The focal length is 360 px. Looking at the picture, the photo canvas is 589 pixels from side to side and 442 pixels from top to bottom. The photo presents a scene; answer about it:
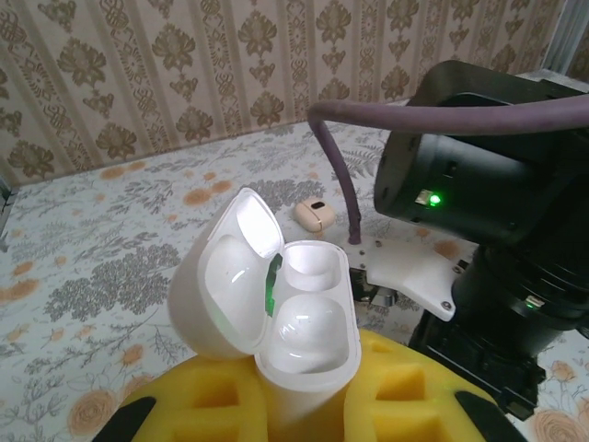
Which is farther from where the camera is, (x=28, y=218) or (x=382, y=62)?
(x=382, y=62)

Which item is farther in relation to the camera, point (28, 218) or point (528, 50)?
point (528, 50)

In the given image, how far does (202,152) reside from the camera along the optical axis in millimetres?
638

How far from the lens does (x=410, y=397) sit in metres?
0.07

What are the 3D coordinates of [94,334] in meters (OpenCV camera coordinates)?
(-0.213, 0.118, 0.372)

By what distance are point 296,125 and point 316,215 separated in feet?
0.96

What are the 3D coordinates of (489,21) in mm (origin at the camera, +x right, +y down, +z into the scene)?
(402, -420, 745)

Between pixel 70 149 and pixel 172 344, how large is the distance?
461 millimetres

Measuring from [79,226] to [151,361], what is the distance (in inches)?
10.38

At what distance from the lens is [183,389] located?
2.52 inches

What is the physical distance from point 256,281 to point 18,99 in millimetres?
673

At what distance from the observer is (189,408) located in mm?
63

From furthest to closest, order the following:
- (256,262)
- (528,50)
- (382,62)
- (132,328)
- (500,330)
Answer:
(528,50), (382,62), (132,328), (500,330), (256,262)

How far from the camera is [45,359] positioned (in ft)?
1.16

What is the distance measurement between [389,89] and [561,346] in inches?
23.33

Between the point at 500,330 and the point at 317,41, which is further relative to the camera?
the point at 317,41

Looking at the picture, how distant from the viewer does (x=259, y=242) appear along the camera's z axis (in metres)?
0.10

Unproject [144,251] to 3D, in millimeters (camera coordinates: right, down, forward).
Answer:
(-196, 39, 459)

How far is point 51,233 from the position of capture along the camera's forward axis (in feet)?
1.63

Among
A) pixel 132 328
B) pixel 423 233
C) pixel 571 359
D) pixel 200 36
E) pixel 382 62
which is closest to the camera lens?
pixel 571 359

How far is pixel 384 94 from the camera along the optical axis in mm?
769

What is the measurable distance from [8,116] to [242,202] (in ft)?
2.19

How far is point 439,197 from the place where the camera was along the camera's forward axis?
14.6 cm
